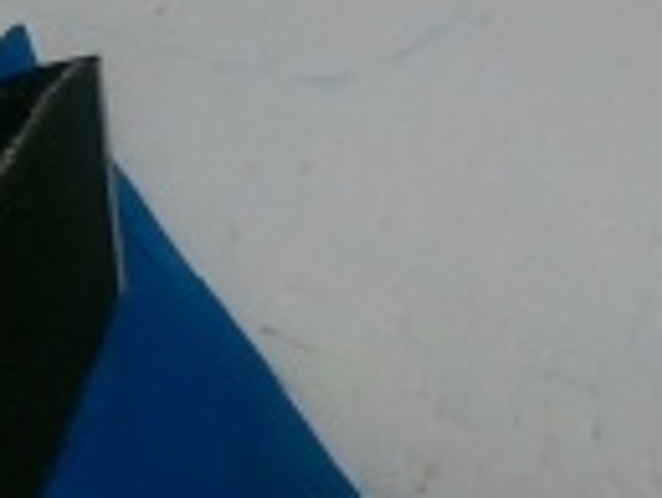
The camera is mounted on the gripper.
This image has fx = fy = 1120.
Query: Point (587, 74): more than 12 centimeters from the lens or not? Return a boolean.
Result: true
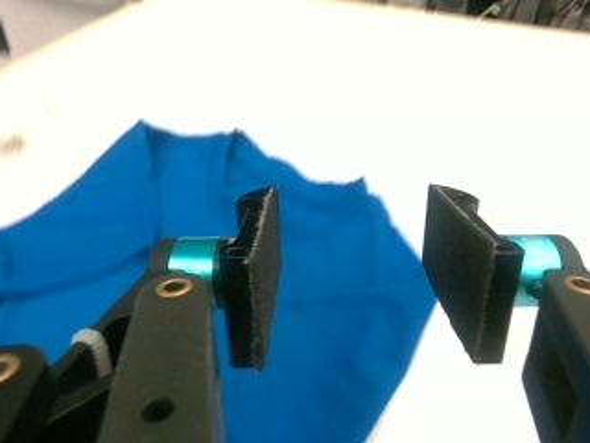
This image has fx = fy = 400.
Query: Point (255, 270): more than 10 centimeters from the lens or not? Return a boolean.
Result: false
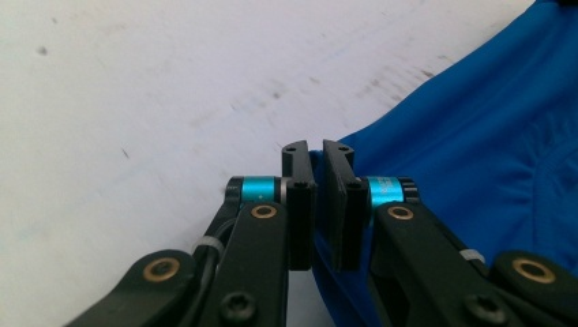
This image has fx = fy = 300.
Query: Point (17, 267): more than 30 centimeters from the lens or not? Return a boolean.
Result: false
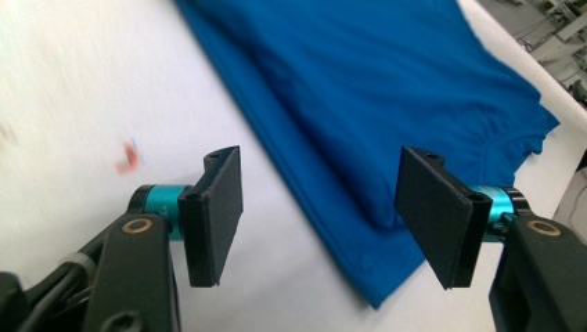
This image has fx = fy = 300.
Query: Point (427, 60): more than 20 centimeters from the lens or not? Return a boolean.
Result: true
